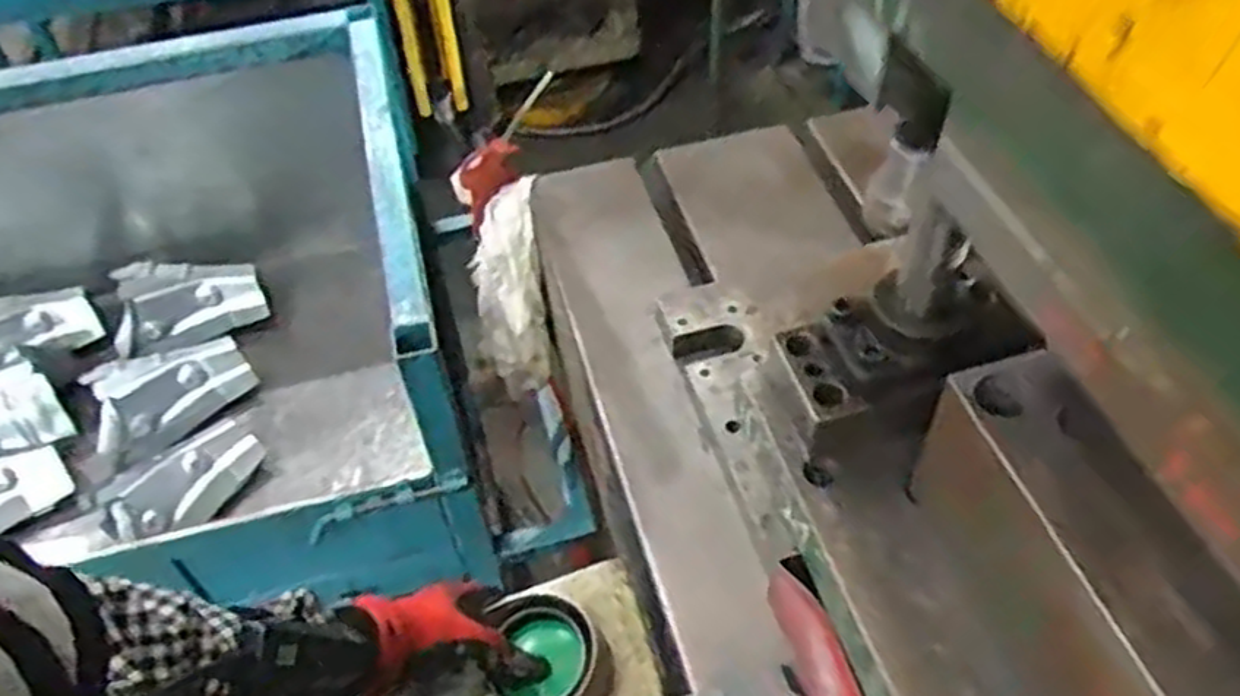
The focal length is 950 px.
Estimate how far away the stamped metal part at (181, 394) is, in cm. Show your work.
Edge pixels: (98, 419), (259, 382)
Physical size ≈ 23.0 cm
Apparent size = √((259 - 98)² + (419 - 382)²) = 165 px
Distance = focal length × physical size / apparent size = 950 × 23.0 / 165 = 132.4 cm
